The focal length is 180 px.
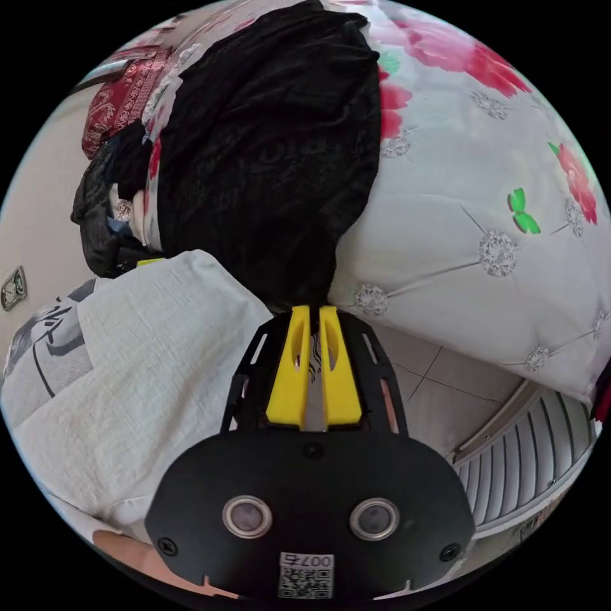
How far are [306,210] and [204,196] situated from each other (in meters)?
0.173

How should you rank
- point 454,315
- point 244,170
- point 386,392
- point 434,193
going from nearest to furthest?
point 386,392 < point 434,193 < point 454,315 < point 244,170

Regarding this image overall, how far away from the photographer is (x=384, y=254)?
0.125 m

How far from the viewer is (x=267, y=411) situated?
2.38 inches

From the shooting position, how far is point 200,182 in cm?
19.1

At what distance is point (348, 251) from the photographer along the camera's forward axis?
140mm

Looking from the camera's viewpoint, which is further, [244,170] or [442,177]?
[244,170]

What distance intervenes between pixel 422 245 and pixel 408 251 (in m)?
0.012

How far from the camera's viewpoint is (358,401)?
63mm

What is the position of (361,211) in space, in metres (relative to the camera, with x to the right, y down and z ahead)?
(0.042, -0.078, 0.120)

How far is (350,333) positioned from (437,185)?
121mm

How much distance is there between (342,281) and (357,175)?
0.090 meters

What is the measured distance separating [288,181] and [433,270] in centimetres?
14.2

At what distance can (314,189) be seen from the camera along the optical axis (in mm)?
128

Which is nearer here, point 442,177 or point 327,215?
point 442,177

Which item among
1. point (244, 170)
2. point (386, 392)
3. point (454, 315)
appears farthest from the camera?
point (244, 170)

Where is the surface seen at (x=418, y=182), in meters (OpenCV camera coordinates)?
(0.079, -0.092, 0.090)

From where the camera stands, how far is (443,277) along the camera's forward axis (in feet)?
0.345

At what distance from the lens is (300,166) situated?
12.2 cm

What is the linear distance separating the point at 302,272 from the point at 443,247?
0.125 metres

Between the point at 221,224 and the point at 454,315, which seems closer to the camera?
the point at 454,315

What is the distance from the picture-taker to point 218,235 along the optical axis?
21.2cm

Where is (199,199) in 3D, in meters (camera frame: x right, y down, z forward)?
(-0.161, -0.169, 0.205)
